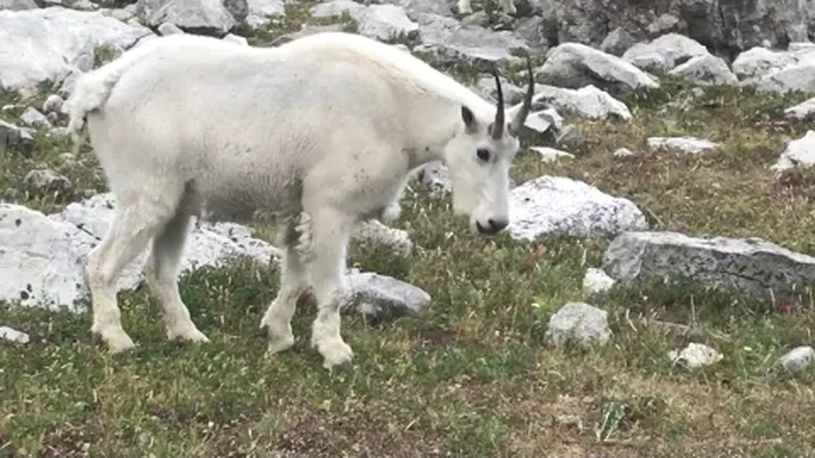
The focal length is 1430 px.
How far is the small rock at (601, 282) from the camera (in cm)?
1260.9
